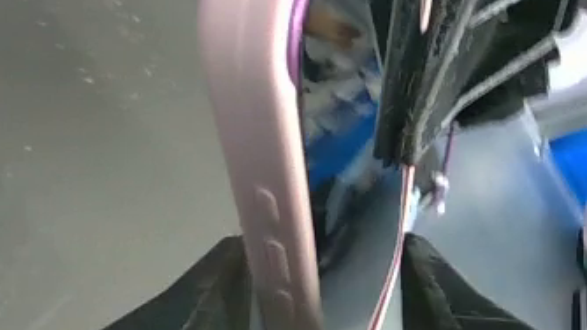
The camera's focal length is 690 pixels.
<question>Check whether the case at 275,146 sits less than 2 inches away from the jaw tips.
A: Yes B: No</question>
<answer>B: No</answer>
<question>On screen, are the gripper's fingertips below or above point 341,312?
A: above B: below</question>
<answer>A: above</answer>
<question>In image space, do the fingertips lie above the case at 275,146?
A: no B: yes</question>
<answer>A: no</answer>
